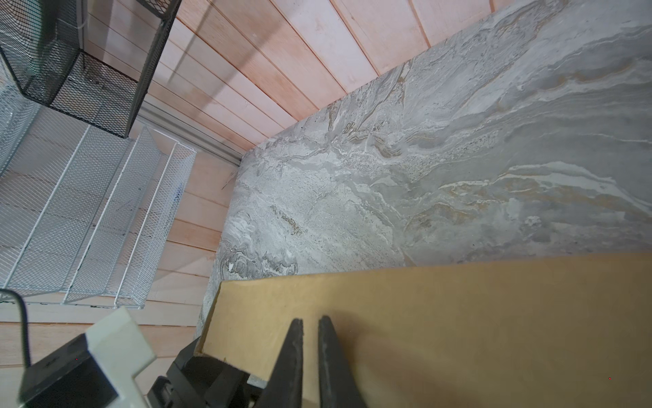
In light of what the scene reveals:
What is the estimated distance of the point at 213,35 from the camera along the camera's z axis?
368mm

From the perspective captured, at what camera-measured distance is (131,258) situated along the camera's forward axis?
0.42 m

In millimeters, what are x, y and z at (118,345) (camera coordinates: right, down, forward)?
(-101, 72, 120)

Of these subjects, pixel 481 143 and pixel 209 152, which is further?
pixel 209 152

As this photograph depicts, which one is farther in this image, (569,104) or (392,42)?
(392,42)

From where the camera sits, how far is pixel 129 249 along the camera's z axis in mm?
515

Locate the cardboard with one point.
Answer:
[458, 318]

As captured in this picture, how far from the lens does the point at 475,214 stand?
0.21 meters

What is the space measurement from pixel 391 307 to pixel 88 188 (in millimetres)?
630

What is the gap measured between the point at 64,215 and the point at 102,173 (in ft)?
0.33

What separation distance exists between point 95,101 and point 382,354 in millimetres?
556

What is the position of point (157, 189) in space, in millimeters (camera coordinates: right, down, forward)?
(-308, -20, 461)

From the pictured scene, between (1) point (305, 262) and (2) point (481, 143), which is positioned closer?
(2) point (481, 143)

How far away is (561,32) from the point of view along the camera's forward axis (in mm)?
205

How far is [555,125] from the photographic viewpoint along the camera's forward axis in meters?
0.19

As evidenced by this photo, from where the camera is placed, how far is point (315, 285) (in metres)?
0.12

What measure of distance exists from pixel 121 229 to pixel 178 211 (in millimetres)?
127

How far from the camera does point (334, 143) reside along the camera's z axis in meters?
0.39
